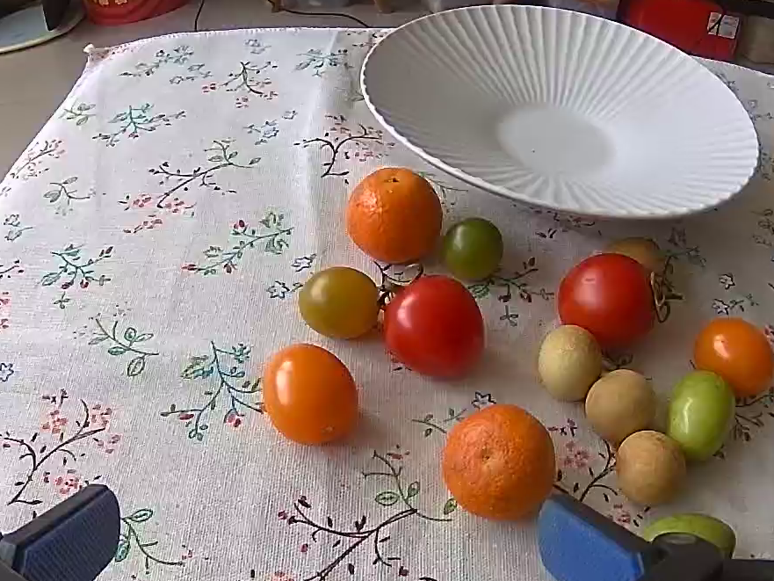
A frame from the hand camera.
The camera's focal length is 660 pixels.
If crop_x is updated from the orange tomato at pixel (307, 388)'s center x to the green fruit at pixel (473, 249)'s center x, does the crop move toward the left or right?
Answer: right
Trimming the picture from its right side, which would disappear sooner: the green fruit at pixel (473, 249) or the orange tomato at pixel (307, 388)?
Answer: the green fruit
